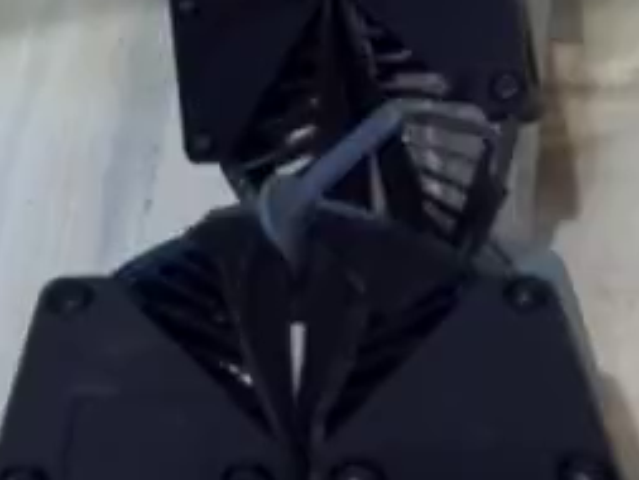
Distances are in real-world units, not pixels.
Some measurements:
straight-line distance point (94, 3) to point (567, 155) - 8 inches.
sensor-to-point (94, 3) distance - 14 inches.
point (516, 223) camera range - 12 inches.
